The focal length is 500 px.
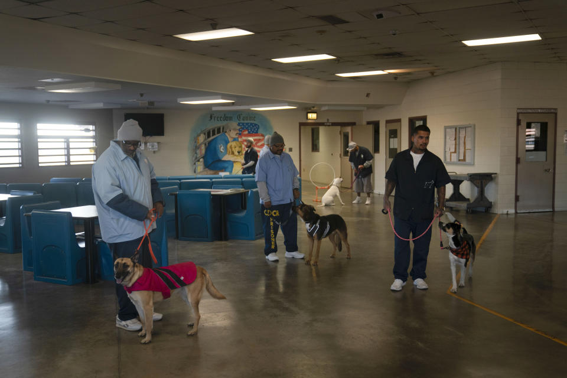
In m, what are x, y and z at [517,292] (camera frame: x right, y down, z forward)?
(2.42, 1.07, 5.15)

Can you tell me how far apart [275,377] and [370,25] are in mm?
5645

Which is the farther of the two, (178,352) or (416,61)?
(416,61)

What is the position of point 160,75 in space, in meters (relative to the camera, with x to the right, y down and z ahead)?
(-2.34, -2.17, 9.49)

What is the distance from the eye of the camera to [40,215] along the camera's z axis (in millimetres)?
5652

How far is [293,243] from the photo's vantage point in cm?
678

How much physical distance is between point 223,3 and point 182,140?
11.5 meters

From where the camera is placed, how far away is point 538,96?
35.5 feet

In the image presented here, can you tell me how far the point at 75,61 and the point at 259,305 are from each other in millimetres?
5278

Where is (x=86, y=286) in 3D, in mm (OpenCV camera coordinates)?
(-2184, 1084, 5520)

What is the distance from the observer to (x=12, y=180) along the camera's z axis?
14.4m

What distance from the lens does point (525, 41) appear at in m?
8.58

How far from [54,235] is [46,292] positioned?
0.64 metres

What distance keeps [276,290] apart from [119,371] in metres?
2.15

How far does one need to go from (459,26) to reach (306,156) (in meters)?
13.4

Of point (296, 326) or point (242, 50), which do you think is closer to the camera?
point (296, 326)

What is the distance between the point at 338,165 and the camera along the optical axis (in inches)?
744

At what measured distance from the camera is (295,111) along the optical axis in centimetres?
1769

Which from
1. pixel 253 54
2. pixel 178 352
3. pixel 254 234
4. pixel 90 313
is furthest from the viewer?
pixel 253 54

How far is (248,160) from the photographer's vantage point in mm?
11844

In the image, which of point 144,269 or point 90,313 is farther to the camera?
point 90,313

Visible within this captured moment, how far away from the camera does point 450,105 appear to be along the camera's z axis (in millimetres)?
12328

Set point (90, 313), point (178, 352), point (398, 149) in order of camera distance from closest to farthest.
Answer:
point (178, 352) → point (90, 313) → point (398, 149)
